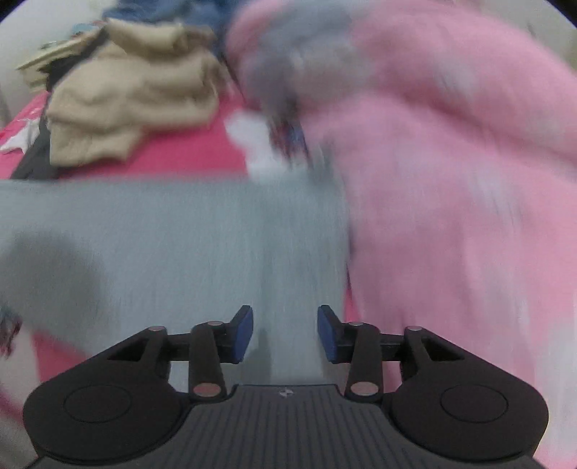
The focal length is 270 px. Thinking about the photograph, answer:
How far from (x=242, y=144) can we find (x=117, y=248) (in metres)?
0.240

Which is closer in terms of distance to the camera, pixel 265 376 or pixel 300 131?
pixel 265 376

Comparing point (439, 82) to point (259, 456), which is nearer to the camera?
point (259, 456)

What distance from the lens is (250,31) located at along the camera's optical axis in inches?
12.61

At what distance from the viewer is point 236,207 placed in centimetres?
30.9

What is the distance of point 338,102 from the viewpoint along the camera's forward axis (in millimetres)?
300

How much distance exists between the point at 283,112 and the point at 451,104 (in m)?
0.245

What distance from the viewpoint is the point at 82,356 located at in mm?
200

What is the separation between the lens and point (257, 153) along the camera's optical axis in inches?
15.00

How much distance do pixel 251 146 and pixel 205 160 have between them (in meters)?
0.076

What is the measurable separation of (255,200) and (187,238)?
9.4 centimetres

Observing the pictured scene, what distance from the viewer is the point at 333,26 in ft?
0.814

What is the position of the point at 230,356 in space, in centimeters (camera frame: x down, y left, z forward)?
(4.1, 2.3, 9.7)

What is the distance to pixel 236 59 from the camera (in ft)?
1.151

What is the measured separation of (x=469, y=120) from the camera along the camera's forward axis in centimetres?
20.5

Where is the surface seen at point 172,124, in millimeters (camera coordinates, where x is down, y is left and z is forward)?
(-196, 182, 351)

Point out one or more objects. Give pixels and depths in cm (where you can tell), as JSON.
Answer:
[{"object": "folded beige garment", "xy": [133, 101], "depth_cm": 30.1}, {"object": "pink fleece garment", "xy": [451, 217]}]

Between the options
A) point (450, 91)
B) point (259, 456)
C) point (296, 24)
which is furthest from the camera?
point (296, 24)
